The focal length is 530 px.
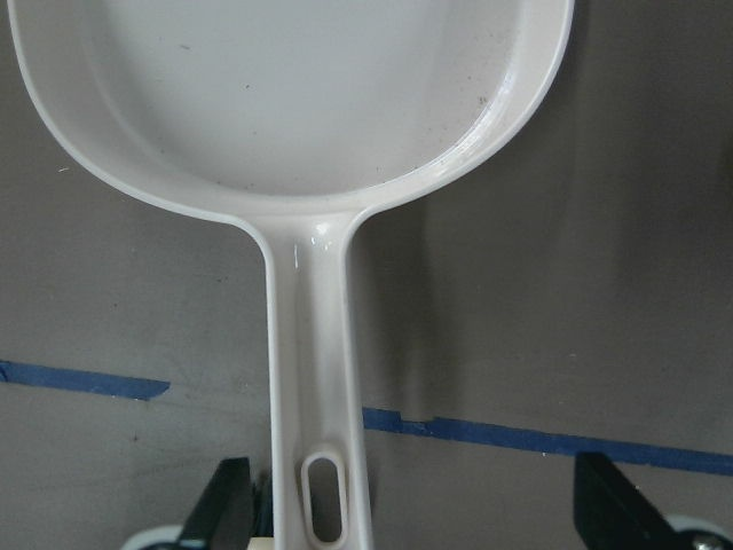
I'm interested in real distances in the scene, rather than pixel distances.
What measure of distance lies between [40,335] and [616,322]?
0.27 meters

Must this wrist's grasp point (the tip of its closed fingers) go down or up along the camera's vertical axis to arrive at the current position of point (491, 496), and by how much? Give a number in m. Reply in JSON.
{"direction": "down", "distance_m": 0.048}

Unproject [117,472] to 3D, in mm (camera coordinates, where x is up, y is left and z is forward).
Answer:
(-95, 121, 256)

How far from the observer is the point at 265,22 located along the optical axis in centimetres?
24.5

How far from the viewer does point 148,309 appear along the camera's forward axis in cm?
25.4

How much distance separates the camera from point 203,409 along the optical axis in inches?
10.03

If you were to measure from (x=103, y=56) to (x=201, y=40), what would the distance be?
0.156 feet

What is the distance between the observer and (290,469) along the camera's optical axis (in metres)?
0.17

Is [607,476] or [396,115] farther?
[396,115]

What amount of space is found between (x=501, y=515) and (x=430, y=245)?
133mm

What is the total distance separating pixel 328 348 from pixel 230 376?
0.306 feet

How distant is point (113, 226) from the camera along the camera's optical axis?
0.25 metres

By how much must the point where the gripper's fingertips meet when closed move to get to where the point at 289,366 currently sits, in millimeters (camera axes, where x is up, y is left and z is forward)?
(27, 39, 19)

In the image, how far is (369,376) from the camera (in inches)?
9.96

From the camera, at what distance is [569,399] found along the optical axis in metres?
0.25

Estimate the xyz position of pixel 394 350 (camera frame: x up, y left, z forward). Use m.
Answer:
(-0.035, -0.012, 0.252)

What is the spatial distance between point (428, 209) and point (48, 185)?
0.18m

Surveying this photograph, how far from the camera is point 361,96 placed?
24.7 centimetres

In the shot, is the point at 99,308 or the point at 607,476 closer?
the point at 607,476

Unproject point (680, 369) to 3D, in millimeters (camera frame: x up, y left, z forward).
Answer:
(-44, -147, 250)

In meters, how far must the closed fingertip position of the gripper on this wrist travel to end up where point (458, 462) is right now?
0.10

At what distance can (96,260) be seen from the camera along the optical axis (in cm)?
25.4

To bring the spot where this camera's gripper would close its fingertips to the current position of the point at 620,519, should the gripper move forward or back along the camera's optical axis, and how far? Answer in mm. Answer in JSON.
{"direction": "back", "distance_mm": 42}

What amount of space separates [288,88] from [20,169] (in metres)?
0.13
